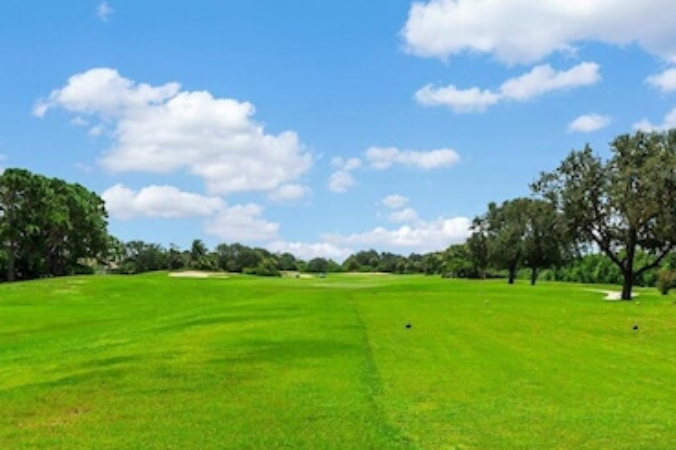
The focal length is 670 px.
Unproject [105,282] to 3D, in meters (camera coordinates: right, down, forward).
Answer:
(-22.89, 5.87, 69.12)

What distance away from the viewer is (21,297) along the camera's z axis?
57579mm

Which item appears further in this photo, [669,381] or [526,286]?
[526,286]

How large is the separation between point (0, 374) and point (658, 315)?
29.4m

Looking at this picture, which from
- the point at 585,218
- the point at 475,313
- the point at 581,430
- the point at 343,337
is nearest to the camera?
the point at 581,430

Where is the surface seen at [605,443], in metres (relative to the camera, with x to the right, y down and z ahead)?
(3.77, 3.10, 9.04)

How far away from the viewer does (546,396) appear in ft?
41.2

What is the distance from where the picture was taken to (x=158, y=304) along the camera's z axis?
169 feet

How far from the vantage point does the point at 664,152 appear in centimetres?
4833

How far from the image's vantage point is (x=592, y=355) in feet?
60.9

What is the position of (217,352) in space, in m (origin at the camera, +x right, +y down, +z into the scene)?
(-3.21, 3.46, 18.37)

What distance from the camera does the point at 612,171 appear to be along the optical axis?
175 ft

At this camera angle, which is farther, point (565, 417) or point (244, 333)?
point (244, 333)

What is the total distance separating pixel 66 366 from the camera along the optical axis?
1691 cm

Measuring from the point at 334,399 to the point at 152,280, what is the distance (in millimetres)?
62947

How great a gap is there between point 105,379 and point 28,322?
88.4ft

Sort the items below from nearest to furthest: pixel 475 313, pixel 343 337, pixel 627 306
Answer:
pixel 343 337
pixel 475 313
pixel 627 306

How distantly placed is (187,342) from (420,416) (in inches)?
452

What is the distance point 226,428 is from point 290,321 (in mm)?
17931

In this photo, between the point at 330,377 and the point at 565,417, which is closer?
the point at 565,417

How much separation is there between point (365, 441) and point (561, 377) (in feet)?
23.7

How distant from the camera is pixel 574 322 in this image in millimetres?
29488

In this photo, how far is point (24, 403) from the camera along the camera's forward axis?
1241 cm
